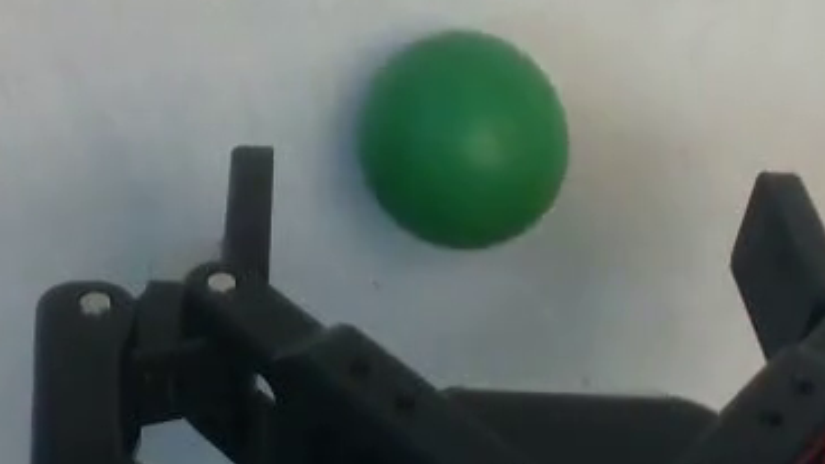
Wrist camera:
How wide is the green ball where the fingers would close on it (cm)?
The green ball: about 4.1 cm.
